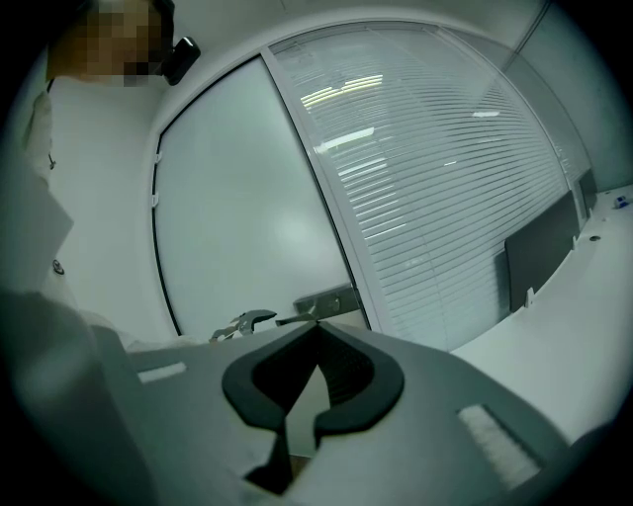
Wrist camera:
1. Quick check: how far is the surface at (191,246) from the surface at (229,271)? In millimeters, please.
It's about 234 mm.
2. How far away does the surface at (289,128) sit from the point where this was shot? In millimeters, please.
About 404 mm from the camera.
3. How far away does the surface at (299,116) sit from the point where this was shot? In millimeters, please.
380 mm or so.
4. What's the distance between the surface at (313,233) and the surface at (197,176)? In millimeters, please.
Around 568 mm.
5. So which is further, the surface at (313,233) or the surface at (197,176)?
The farther one is the surface at (197,176).
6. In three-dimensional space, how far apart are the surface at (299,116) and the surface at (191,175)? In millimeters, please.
Approximately 518 mm.
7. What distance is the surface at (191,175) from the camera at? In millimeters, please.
It's about 496 mm away.
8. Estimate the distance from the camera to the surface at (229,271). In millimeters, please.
About 451 mm.
